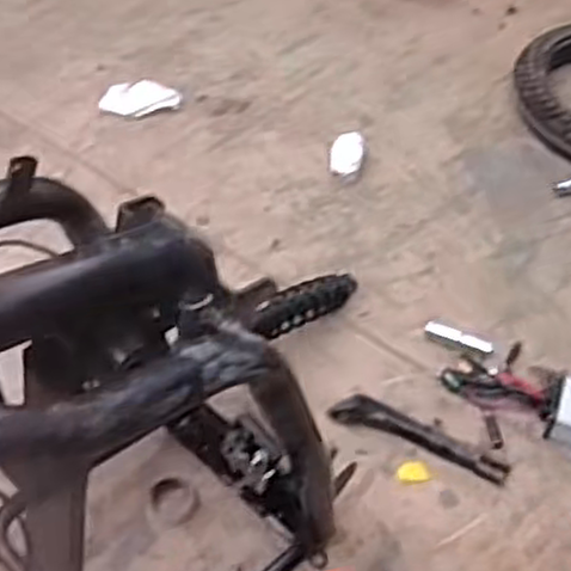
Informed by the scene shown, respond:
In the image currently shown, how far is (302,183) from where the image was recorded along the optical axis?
121.4 cm

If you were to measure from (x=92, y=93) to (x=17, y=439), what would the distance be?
983mm

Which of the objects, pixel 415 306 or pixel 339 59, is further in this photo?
pixel 339 59

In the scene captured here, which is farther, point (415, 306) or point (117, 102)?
point (117, 102)

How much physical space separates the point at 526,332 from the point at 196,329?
26.31 inches

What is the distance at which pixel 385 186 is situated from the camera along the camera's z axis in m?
1.217

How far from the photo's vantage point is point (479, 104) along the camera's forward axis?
1.341 m

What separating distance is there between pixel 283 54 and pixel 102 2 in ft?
1.090

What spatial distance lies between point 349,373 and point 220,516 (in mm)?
229

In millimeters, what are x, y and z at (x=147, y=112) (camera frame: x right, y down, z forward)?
(-202, -253, 1293)

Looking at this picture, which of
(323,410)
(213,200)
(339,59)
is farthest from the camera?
(339,59)

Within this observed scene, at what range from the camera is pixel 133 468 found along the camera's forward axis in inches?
36.46

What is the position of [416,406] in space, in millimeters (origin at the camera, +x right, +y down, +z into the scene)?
(145, 134, 1007)

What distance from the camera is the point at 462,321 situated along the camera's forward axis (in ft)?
3.514

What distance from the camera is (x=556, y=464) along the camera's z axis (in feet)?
3.191

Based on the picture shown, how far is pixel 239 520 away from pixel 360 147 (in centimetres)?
54.5

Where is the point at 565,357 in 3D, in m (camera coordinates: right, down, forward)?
(0.330, 0.084, 1.065)

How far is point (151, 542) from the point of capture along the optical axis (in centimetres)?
89.4

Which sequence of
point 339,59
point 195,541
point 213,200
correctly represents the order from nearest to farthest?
point 195,541, point 213,200, point 339,59

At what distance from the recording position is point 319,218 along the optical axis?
3.923 ft

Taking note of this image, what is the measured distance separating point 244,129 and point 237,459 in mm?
546

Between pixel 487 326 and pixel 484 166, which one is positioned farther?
pixel 484 166

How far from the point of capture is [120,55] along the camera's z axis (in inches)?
54.81
